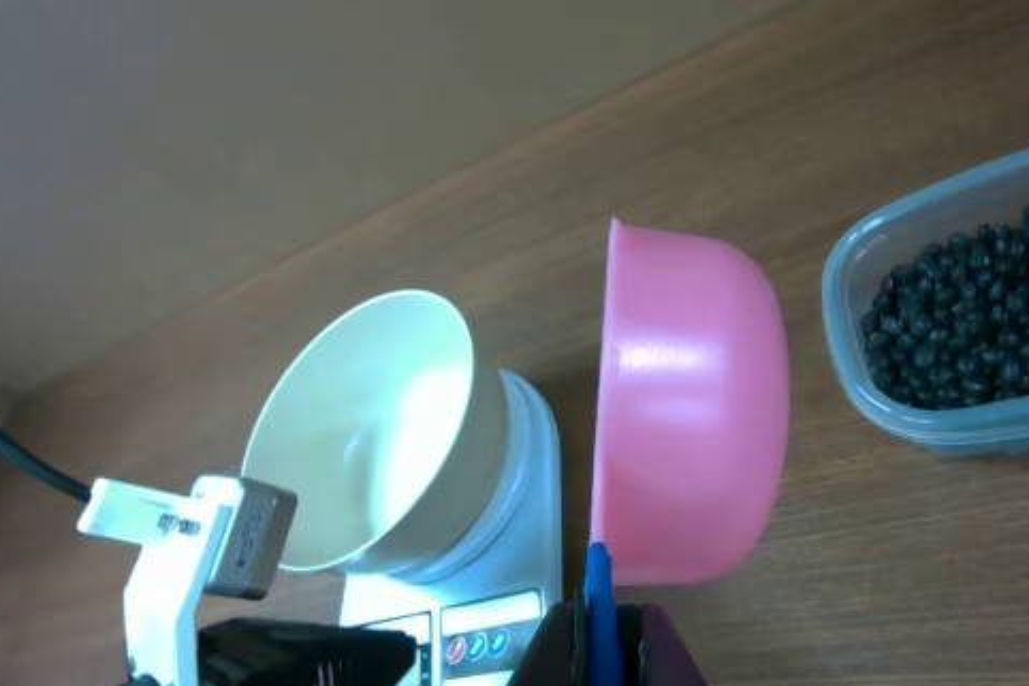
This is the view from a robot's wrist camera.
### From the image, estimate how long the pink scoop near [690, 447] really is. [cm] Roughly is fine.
about 6 centimetres

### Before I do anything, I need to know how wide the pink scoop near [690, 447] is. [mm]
about 29 millimetres

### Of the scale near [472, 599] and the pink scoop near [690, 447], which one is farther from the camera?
the scale

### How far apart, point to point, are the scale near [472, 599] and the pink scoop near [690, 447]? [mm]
about 312 millimetres

